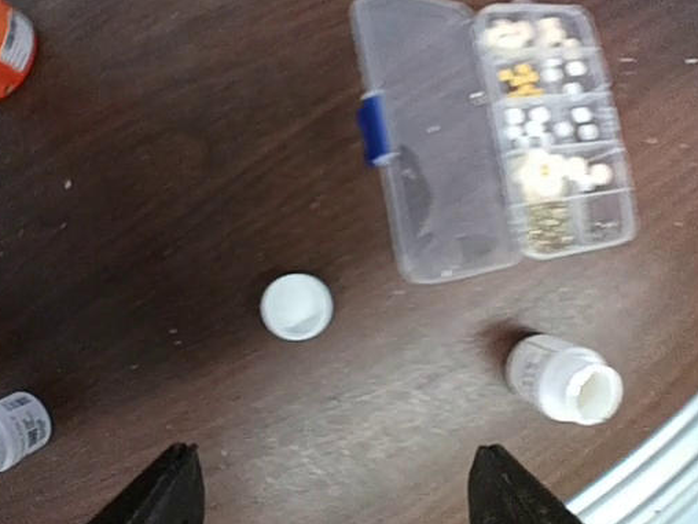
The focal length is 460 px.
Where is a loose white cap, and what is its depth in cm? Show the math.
Pixel: (296, 307)
Edge pixels: (260, 307), (333, 307)
Apparent size = 333 - 260 = 73 px
True size ≈ 3.2 cm
Depth = focal length × true size / apparent size = 460 × 3.2 / 73 = 20.2 cm
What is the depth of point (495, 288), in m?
0.214
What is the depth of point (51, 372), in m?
0.206
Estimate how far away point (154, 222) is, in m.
0.212
